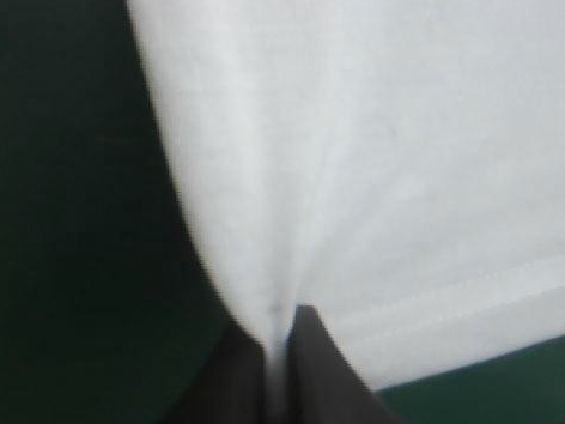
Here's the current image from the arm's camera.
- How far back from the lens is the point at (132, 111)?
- about 0.145m
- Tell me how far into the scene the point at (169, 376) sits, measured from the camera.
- about 0.169m
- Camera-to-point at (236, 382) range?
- about 0.087m
